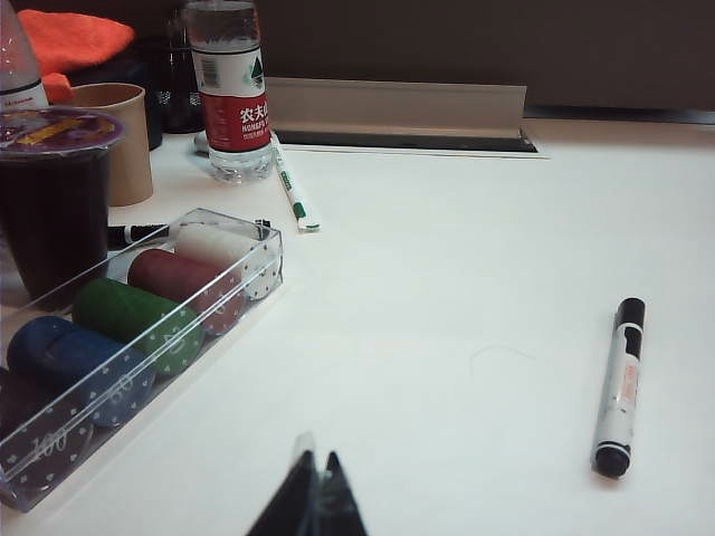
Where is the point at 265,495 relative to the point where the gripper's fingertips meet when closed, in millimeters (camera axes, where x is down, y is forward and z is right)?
(65, 136, -37)

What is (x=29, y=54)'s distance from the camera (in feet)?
1.126

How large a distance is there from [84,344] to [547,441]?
0.793 feet

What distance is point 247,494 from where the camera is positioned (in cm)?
23.1

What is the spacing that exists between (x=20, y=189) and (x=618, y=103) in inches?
28.12

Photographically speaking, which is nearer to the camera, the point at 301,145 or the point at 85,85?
the point at 85,85

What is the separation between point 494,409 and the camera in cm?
27.6

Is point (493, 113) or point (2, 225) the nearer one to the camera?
point (2, 225)

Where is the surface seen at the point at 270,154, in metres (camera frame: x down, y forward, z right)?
(-0.120, 0.531, -0.101)

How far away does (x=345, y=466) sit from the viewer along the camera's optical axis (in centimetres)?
24.5

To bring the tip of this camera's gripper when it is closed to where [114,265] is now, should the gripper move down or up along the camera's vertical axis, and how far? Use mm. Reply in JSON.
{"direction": "up", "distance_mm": 41}

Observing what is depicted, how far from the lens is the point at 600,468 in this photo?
243mm

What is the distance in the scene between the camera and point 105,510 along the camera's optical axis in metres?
0.223

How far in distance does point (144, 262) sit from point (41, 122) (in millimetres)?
105

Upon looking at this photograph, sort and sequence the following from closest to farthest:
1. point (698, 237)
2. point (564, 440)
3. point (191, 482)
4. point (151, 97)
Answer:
1. point (191, 482)
2. point (564, 440)
3. point (698, 237)
4. point (151, 97)

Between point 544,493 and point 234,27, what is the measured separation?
423 millimetres

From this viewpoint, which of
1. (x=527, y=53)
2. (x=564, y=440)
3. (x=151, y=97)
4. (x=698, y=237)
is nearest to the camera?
(x=564, y=440)

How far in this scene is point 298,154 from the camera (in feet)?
1.931

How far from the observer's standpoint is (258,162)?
0.516 meters

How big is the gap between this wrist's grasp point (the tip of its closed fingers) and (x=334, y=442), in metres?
0.168

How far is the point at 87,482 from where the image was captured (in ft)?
0.766

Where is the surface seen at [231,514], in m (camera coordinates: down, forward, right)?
(0.107, 0.223, -0.059)

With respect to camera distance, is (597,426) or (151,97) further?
(151,97)

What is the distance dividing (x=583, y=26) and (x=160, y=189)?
552mm

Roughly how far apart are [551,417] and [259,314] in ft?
0.623

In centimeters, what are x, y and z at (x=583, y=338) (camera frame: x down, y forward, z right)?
(4.5, 32.8, 13.9)

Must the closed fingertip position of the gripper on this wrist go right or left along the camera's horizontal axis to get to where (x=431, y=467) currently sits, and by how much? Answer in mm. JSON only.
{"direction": "right", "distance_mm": 40}
